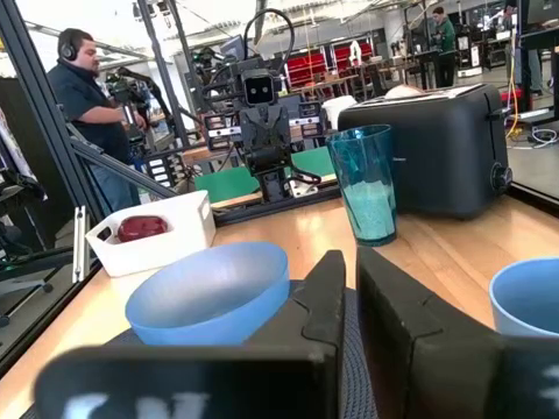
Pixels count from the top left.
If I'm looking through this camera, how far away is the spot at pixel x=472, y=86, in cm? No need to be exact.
Estimated at 50 centimeters.
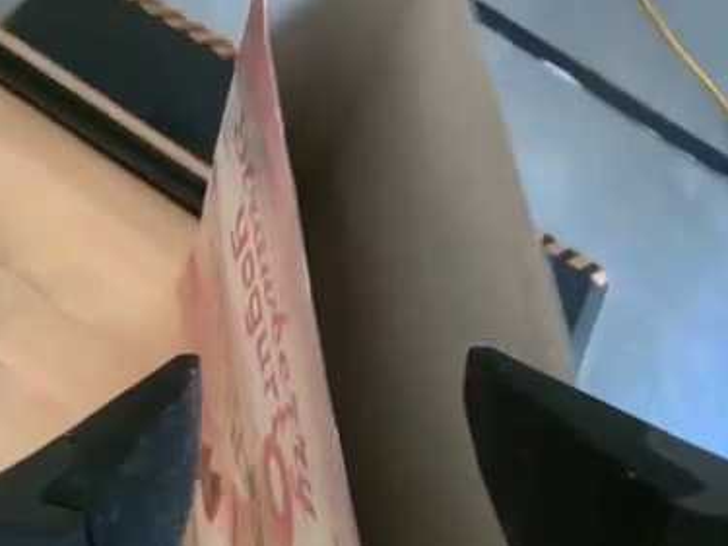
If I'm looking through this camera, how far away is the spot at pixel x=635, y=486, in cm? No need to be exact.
Estimated at 7 centimeters.
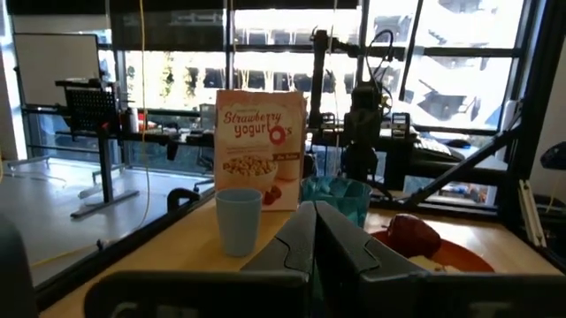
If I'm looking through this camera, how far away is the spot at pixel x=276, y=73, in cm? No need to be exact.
Estimated at 341 centimeters.
